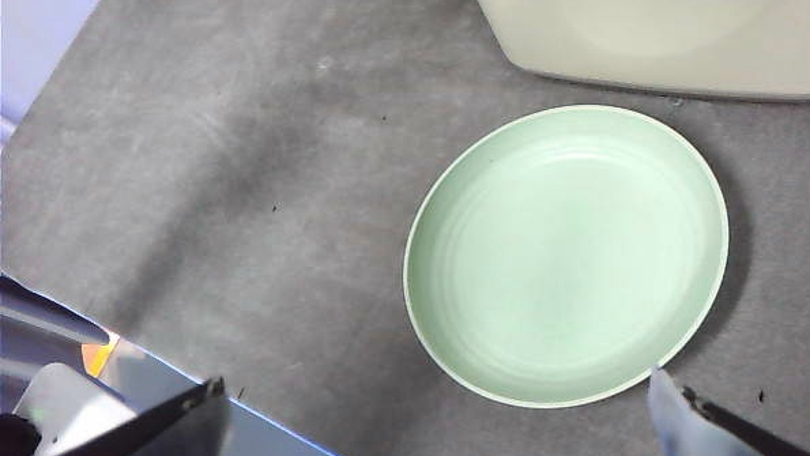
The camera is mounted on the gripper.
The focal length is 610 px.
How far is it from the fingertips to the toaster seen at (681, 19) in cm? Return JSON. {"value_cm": 27.7}
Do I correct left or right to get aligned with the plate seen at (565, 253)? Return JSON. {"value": "right"}
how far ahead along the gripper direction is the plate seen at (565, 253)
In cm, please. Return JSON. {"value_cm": 24.6}
